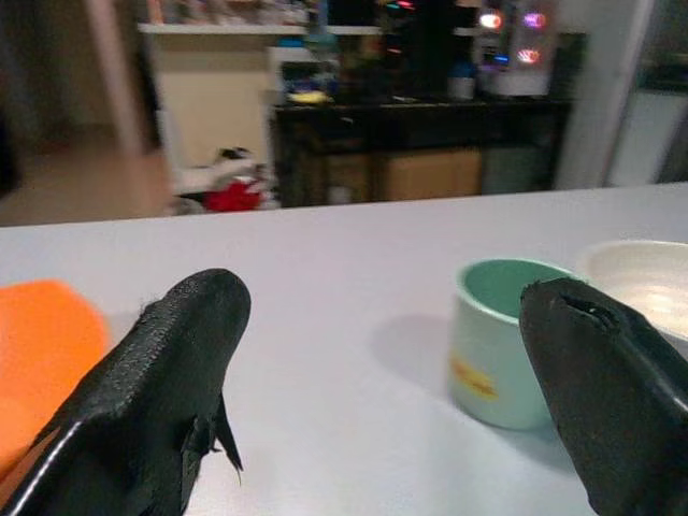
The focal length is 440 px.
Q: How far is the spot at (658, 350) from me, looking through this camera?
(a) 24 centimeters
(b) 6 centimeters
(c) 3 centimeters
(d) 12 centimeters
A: b
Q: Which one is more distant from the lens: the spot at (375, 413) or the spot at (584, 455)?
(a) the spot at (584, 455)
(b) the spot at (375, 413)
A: b
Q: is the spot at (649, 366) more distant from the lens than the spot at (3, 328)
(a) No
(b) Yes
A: a
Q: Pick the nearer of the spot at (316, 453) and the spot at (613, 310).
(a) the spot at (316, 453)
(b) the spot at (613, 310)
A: b
